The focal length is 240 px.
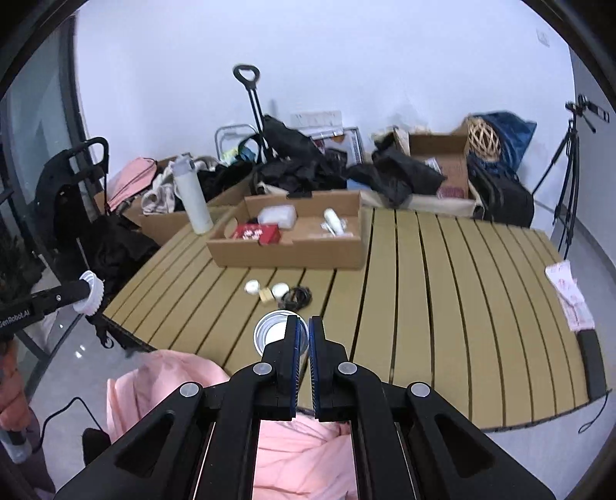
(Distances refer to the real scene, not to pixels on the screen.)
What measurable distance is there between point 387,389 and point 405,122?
1107 millimetres

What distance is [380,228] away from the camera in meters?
0.537

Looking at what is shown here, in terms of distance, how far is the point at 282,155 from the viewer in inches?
35.97

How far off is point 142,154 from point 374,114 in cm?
163.3

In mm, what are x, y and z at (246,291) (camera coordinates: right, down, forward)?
(-108, 57, 431)

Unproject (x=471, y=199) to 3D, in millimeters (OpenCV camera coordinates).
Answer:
(544, -199, 607)

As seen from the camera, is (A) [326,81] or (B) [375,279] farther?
(A) [326,81]

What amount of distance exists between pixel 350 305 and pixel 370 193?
1.302 ft

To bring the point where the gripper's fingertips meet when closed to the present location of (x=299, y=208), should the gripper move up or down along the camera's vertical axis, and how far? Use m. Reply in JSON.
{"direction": "up", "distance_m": 0.173}

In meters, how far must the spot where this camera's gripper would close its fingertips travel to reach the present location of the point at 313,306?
0.257

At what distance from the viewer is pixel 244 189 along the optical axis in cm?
96.2

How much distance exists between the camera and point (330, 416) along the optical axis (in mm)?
61

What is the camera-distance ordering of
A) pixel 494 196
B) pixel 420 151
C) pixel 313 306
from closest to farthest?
pixel 313 306
pixel 494 196
pixel 420 151

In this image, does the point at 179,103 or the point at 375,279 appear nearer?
the point at 375,279

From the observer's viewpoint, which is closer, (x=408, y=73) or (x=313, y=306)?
(x=313, y=306)

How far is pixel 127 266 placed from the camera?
74.1 centimetres

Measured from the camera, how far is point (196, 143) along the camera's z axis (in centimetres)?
122.4

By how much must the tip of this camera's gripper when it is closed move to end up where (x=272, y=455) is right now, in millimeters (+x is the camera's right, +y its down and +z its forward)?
(-35, 169, 57)

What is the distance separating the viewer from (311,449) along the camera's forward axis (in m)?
0.190

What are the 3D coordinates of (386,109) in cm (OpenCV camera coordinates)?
(36.8, -67.2, 84.8)

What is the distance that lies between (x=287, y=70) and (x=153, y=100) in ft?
3.155

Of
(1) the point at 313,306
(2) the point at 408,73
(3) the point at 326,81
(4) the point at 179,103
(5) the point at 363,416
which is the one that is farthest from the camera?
(4) the point at 179,103

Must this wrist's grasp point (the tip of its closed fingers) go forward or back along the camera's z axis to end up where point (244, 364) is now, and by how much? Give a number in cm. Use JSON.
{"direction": "forward", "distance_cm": 18.2}

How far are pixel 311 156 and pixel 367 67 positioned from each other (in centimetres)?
51.0

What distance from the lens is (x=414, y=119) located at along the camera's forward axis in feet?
2.709

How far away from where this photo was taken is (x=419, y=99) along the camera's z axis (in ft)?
2.484

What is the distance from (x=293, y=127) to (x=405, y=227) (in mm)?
835
